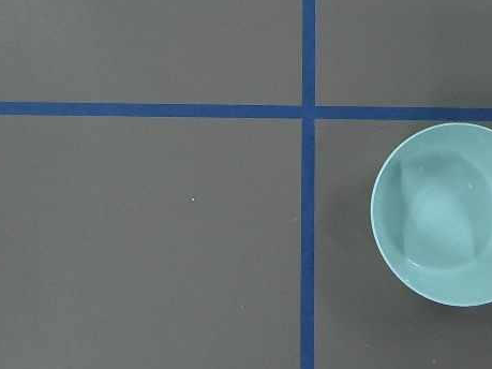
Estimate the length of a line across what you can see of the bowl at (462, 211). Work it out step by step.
Physical size ≈ 12.3 cm
Opposite edges: (460, 123), (460, 306)
Size in the image = 306 − 123 = 183 px
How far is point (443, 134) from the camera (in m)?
0.351
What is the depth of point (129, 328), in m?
0.364
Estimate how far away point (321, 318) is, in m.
0.367
